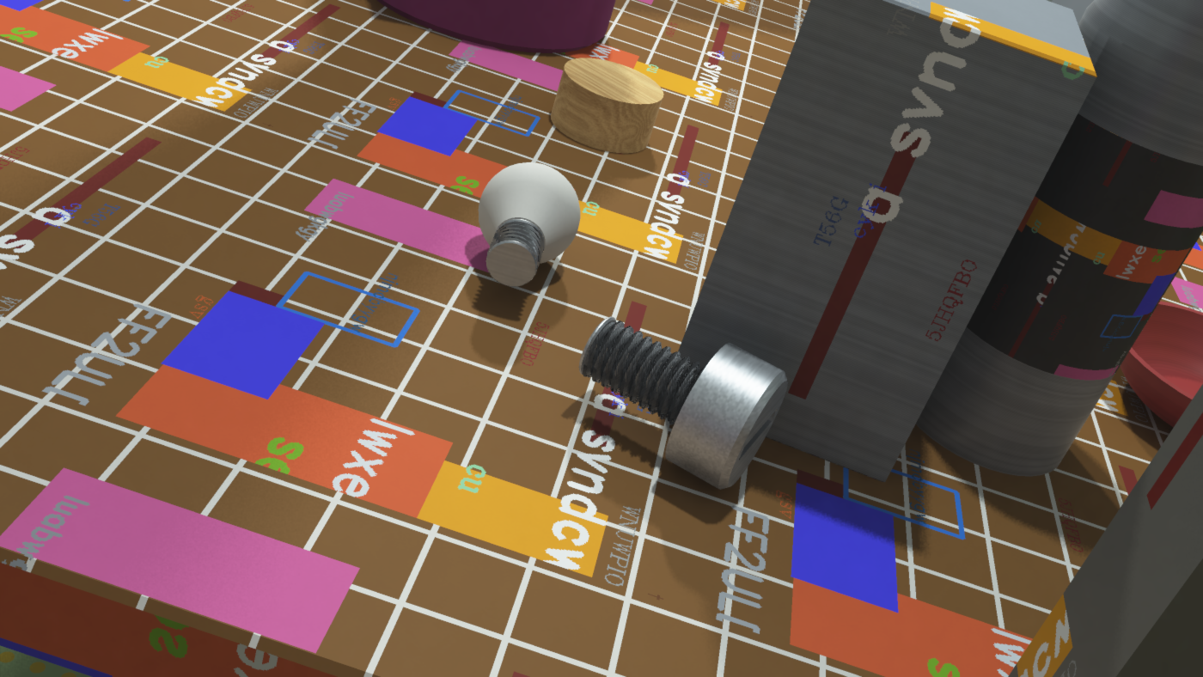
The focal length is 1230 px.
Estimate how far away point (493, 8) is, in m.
0.58
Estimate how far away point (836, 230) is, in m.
0.34
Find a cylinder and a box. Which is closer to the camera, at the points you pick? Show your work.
Cylinder: pixel (606, 105), depth ≈ 51.7 cm
Box: pixel (886, 206), depth ≈ 33.6 cm
Depths: 33.6 < 51.7
Closer: box
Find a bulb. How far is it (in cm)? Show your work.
Pixel: (527, 220)
Edges: (489, 182), (555, 257)
Size in pixels = √((555 - 489)² + (257 - 182)²) = 100 px
True size ≈ 3.4 cm
Distance = focal length × true size / size in pixels = 1230 × 3.4 / 100 = 41.8 cm
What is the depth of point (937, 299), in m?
0.34
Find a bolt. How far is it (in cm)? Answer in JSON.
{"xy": [700, 399], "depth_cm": 33.3}
